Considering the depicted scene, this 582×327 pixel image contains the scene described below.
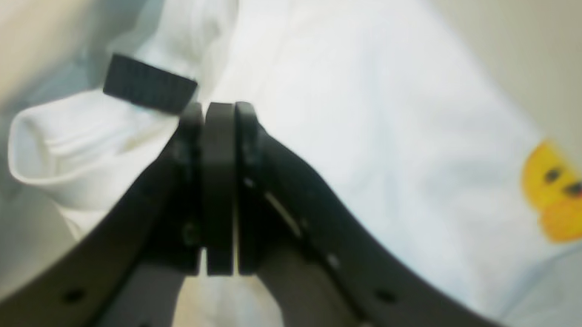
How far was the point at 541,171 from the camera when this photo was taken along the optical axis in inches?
7.84

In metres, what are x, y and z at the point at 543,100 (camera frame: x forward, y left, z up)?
(0.205, -0.120, 0.030)

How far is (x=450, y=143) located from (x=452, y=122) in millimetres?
11

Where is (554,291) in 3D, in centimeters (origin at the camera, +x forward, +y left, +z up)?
(19.5, -11.7, -5.8)

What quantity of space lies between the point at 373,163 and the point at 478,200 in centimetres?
5.1

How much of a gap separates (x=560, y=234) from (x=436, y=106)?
0.079m

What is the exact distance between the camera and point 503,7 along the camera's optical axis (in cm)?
21.3

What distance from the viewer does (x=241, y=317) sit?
0.207m

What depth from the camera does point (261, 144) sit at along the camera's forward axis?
0.314 feet

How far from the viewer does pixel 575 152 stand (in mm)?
201

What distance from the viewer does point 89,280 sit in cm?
5.9

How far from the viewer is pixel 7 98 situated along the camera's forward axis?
0.815ft

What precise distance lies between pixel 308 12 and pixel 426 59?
0.067 meters

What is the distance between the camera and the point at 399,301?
6.0cm

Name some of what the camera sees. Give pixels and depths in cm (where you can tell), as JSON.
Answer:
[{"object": "t-shirt", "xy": [372, 129], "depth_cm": 20.9}, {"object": "small black neck tag", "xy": [148, 83]}]
